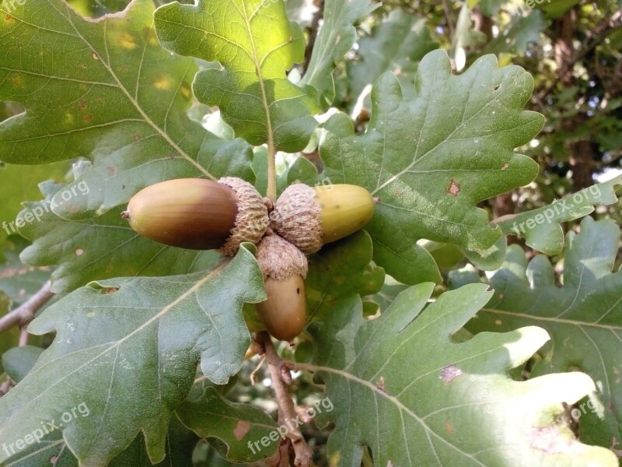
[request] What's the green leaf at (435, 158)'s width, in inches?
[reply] 2 in
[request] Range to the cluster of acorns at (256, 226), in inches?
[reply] 7 in
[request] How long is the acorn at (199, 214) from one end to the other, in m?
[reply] 0.03 m
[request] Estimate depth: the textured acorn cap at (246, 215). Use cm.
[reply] 19 cm
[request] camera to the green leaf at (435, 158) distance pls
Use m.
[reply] 0.19 m
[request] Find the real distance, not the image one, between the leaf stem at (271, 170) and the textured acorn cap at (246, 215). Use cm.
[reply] 2 cm
